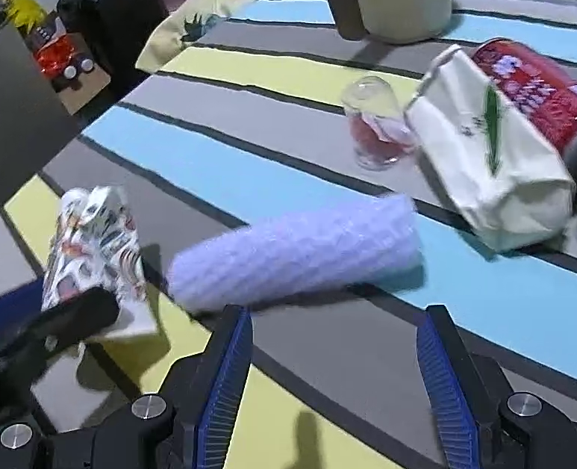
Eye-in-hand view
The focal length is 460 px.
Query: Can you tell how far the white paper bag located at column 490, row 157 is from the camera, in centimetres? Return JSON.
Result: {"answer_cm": 17.9}
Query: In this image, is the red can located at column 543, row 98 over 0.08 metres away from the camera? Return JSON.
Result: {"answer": true}
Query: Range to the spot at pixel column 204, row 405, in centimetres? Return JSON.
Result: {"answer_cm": 8.4}
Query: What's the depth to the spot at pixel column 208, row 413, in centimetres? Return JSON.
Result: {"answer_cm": 8.3}
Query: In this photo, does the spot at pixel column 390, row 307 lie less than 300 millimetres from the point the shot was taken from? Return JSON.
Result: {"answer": true}
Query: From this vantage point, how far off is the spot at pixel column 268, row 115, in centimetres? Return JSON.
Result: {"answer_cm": 31.0}
